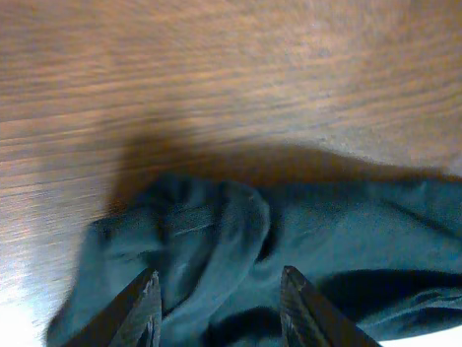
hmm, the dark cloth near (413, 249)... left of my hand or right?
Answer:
Right.
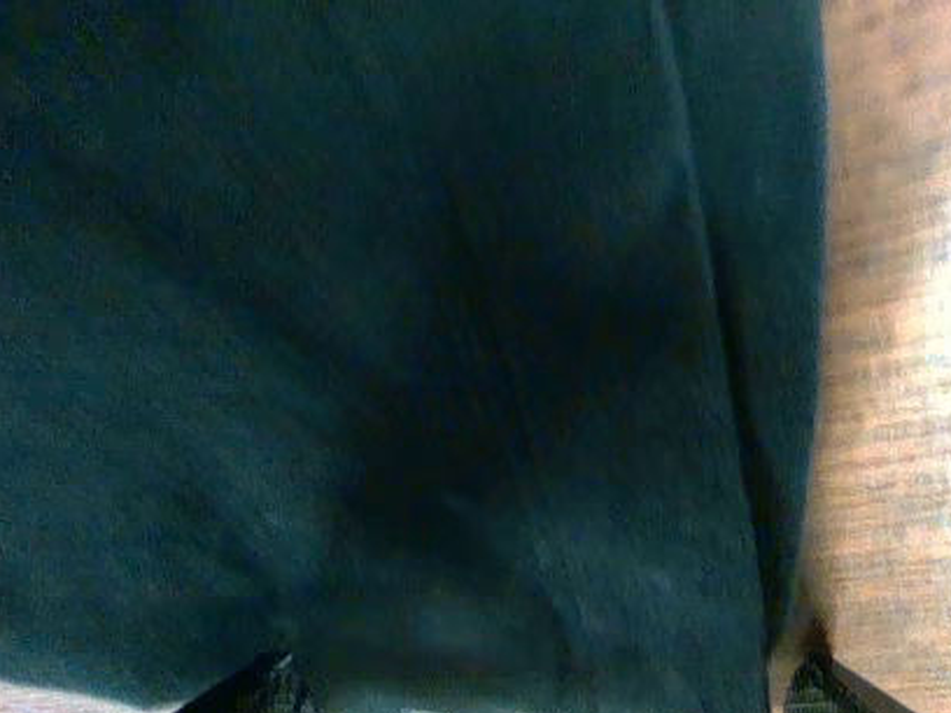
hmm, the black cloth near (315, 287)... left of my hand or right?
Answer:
Left.
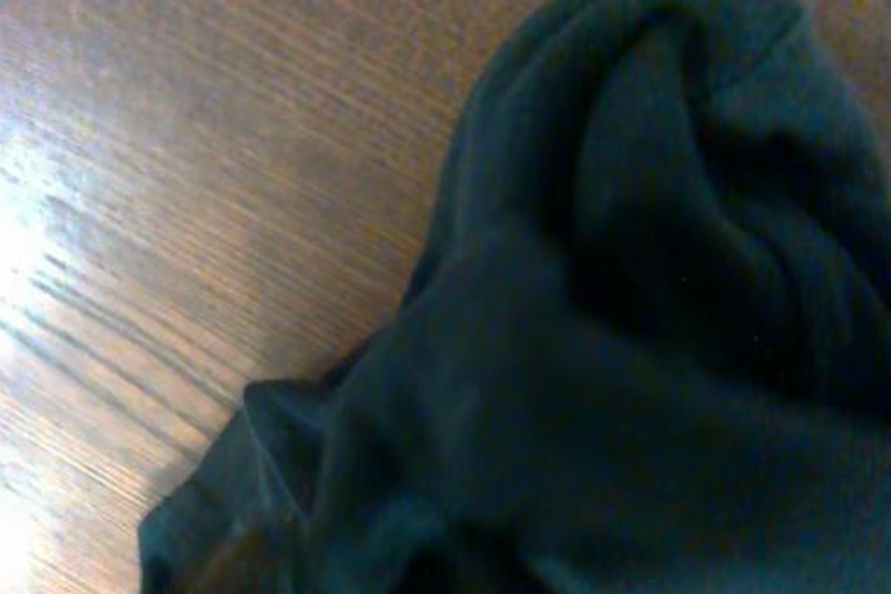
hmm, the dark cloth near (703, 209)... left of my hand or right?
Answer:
Right.
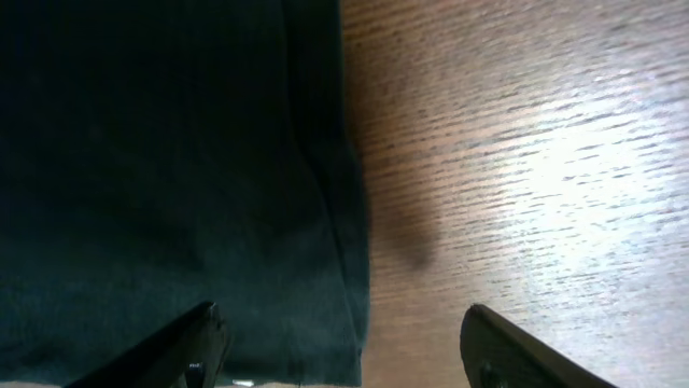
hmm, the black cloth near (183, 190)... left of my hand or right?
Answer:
Left.
